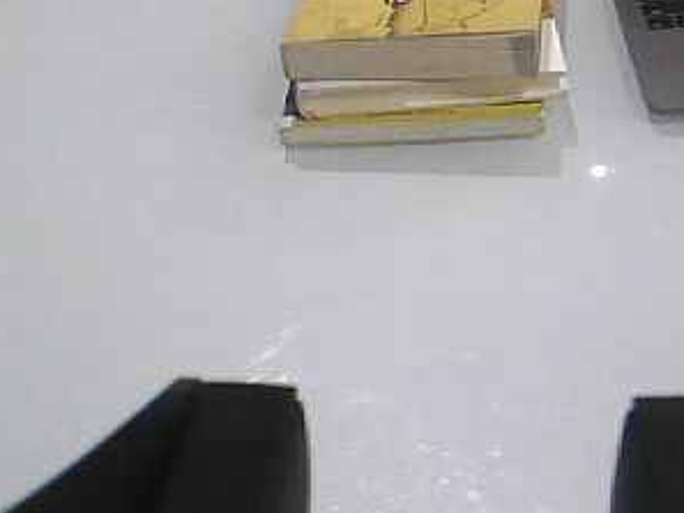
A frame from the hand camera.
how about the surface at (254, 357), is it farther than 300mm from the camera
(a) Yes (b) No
(a)
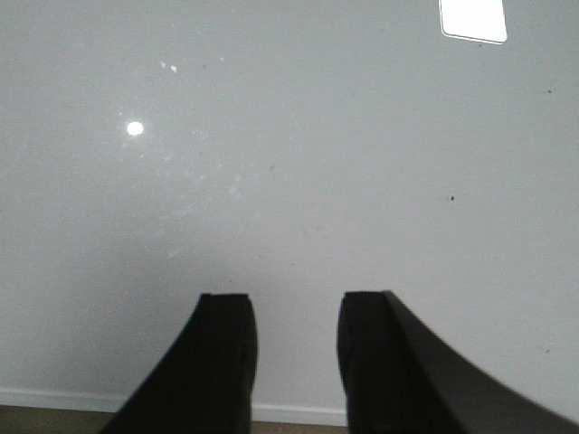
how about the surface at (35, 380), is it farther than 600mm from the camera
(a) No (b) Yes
(a)
